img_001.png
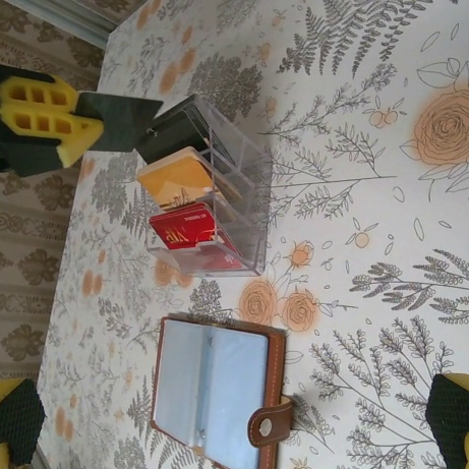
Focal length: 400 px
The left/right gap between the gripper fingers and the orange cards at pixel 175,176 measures 4.3 centimeters left.
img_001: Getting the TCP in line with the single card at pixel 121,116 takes 7.5 centimeters left and 3.6 centimeters up.
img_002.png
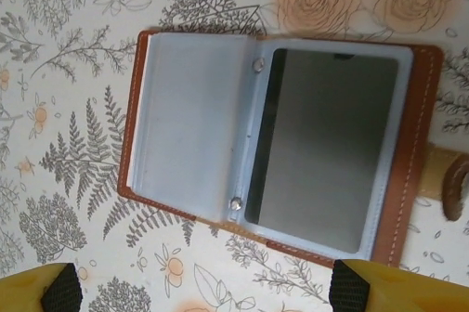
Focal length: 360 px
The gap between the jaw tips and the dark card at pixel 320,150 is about 9.2 centimeters.
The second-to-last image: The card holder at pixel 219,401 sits 22.2 centimeters from the gripper's fingertips.
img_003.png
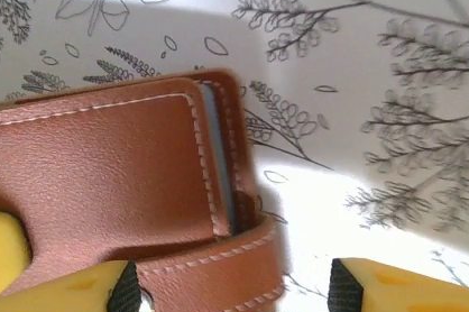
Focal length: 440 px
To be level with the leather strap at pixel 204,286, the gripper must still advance 0.5 centimeters.
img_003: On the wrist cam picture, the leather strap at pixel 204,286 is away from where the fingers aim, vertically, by 0.8 centimeters down.
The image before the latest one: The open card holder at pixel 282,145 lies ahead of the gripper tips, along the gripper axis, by 8.4 centimeters.
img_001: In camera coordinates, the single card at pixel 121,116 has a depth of 27.2 centimeters.
